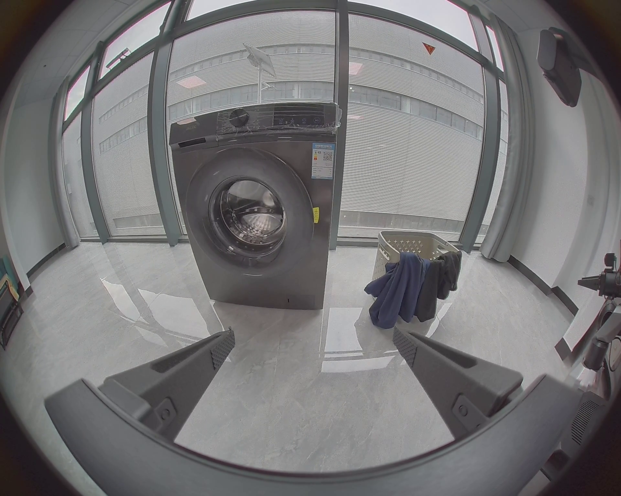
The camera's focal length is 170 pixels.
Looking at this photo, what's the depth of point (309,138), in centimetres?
44.7 cm
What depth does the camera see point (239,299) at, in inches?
30.7 in
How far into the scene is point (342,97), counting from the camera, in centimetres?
84.1 cm
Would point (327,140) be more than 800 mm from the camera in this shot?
no
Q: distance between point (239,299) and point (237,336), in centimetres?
18.9 cm
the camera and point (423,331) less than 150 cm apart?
yes
